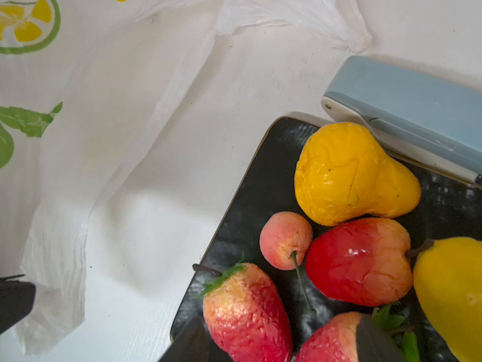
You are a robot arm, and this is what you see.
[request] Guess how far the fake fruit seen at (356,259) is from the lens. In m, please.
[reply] 0.169 m
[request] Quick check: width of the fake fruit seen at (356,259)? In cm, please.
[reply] 6.5 cm
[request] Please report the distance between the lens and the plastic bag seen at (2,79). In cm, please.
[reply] 19.0 cm
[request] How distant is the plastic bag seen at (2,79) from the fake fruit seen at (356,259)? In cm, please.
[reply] 25.9 cm
